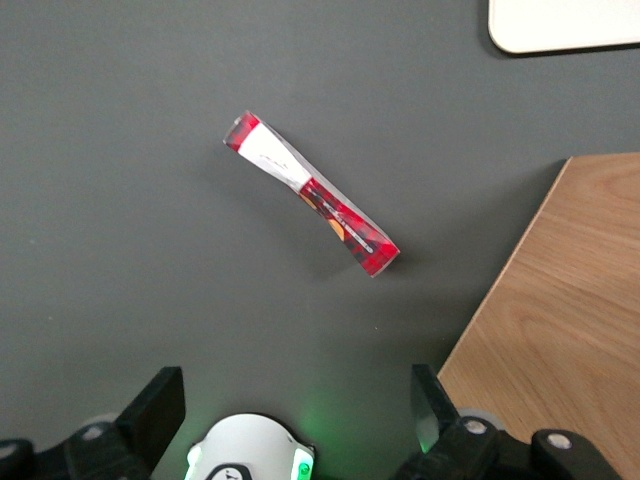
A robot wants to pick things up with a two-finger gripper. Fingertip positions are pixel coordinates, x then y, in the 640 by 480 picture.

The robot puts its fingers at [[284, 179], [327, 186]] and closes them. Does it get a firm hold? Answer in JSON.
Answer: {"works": false, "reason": "too_narrow"}

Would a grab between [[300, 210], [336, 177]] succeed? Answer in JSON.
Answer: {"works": true}

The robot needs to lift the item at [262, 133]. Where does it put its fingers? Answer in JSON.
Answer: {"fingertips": [[302, 209], [331, 177]]}

